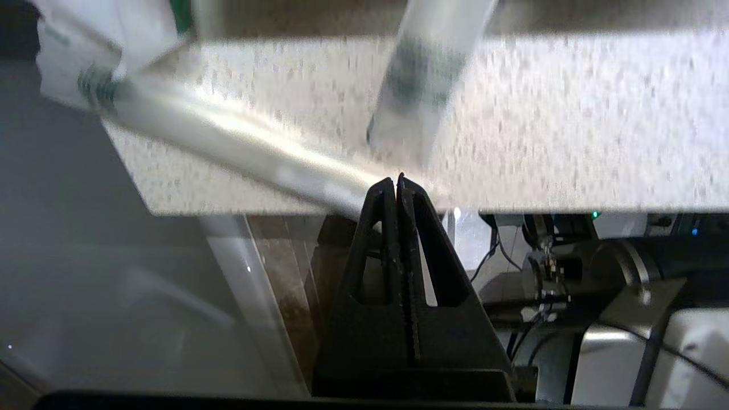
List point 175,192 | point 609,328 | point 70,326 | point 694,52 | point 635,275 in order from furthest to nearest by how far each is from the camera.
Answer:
1. point 70,326
2. point 635,275
3. point 609,328
4. point 175,192
5. point 694,52

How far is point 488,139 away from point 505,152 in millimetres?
13

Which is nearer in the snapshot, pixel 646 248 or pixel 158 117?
pixel 158 117

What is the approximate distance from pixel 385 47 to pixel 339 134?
0.166 ft

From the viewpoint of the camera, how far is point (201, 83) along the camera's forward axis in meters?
0.190

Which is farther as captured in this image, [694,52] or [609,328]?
[609,328]

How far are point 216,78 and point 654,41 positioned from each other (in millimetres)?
203

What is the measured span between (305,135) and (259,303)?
569 millimetres

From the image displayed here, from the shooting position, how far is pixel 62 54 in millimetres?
173

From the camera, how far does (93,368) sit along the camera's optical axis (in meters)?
1.126

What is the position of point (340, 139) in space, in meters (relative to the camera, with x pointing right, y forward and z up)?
(-0.015, 0.202, 0.037)

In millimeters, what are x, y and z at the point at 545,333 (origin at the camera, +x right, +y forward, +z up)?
(152, 313, -108)

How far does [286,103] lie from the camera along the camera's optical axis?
0.631 feet

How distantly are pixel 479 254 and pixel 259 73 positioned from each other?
1040 mm

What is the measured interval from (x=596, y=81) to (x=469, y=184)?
7.8 cm

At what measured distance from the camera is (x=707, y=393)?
1.002 feet

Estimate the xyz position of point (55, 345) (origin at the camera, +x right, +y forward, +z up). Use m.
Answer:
(-0.884, 1.027, -0.392)

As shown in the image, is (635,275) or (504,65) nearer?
(504,65)

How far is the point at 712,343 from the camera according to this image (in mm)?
295

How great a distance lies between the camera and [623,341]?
29.9 centimetres

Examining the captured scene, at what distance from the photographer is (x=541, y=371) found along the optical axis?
0.334 meters

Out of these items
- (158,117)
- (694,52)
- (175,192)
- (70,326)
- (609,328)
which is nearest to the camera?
(694,52)

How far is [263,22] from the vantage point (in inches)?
6.68
